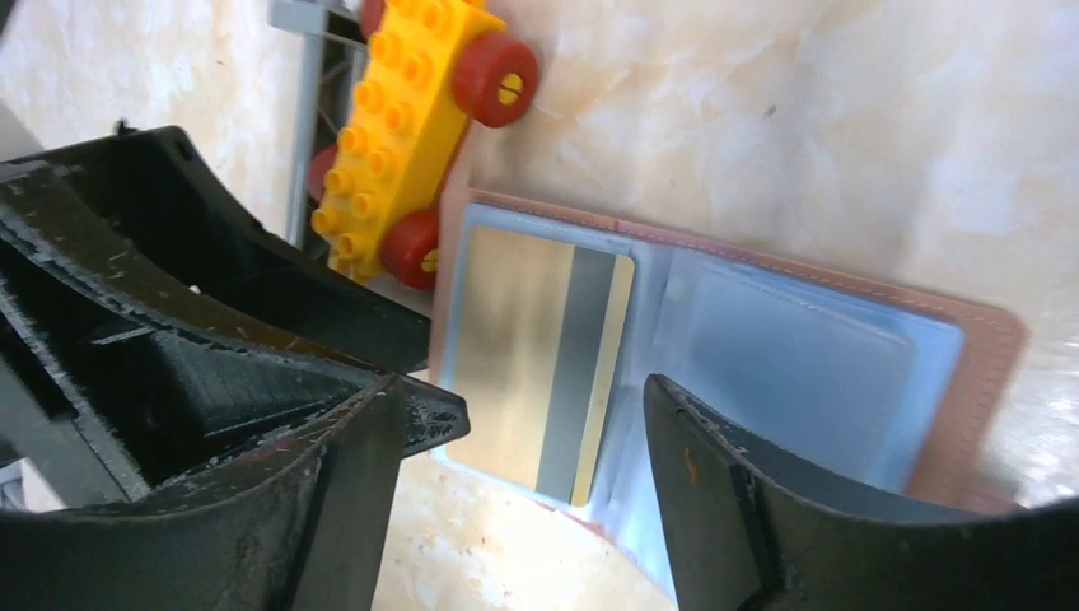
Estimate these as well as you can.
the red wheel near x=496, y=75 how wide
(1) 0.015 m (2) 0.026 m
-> (2)
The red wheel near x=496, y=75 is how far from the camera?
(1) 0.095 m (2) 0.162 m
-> (2)
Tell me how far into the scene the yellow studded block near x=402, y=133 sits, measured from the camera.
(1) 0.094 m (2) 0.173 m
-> (2)
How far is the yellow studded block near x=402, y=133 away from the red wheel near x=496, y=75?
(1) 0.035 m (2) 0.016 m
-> (1)
